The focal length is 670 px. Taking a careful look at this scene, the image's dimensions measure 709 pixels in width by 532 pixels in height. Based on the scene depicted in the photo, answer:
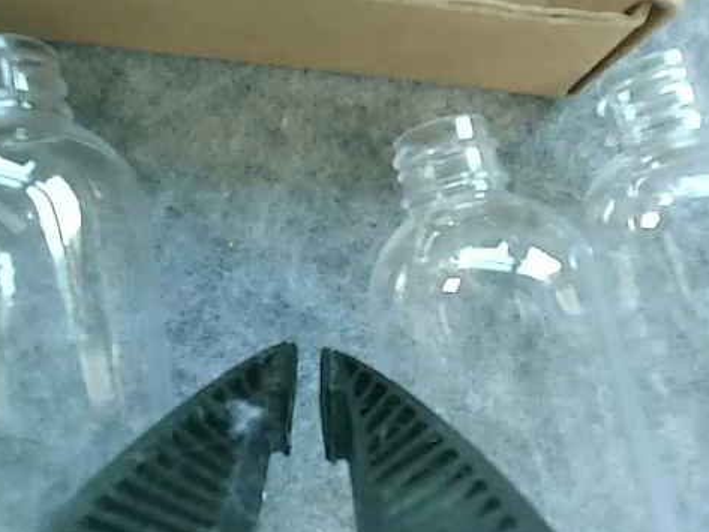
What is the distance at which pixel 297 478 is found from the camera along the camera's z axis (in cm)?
13.5

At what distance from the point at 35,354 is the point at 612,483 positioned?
0.118 m

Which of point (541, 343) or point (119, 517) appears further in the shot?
point (541, 343)

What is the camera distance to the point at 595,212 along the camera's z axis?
145mm

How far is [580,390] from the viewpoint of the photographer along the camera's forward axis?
5.53 inches

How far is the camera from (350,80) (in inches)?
5.73

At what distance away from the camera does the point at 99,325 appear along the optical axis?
13.6 centimetres

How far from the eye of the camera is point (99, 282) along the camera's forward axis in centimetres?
13.7

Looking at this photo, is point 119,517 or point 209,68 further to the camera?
point 209,68

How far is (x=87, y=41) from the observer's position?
141 millimetres

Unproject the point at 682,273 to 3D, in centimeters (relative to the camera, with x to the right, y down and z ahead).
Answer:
(7.0, 0.2, 14.4)

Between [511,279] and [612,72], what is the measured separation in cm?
5.2

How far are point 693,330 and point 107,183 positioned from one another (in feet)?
0.414

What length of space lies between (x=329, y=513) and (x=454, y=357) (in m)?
0.039

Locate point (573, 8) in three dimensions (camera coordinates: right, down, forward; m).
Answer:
(0.044, -0.052, 0.134)

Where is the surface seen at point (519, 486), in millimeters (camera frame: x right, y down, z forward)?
(33, 44, 138)

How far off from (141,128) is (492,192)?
2.98 inches

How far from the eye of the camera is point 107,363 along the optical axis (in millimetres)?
135

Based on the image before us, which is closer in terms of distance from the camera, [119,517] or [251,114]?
[119,517]

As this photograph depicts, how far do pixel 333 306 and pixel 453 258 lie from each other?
2.7 centimetres

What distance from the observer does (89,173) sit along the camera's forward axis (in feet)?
0.459
